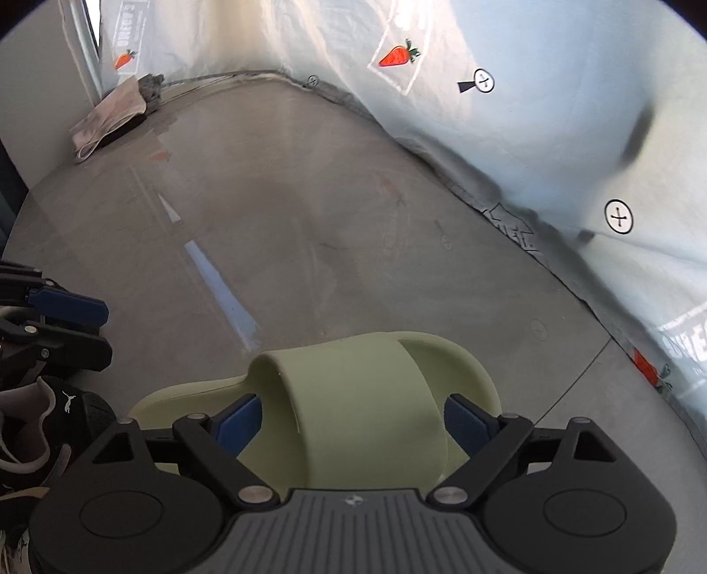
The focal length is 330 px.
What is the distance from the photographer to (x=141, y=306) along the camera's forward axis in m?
0.266

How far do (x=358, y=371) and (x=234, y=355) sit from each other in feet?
0.437

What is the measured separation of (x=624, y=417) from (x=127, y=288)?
474mm

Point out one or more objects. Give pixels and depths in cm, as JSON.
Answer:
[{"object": "green slide sandal", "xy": [354, 398], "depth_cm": 13.2}]

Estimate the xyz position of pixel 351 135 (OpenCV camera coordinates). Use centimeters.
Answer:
(-0.1, -25.7, 40.9)

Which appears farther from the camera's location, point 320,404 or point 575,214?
point 575,214

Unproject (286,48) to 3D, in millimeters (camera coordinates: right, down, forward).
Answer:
(-137, -564, 500)

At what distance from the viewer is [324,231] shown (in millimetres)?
304

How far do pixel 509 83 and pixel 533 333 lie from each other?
231mm

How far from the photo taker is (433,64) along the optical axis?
11.18 inches

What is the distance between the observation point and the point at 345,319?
253mm

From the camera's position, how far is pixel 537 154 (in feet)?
0.802

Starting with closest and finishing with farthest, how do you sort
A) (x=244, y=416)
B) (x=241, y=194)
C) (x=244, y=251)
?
1. (x=244, y=416)
2. (x=244, y=251)
3. (x=241, y=194)

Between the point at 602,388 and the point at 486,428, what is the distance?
0.660 feet

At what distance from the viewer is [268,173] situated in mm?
364

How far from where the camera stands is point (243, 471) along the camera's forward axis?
6.4 centimetres

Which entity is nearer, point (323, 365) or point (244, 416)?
point (244, 416)

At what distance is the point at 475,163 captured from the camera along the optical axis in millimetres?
320
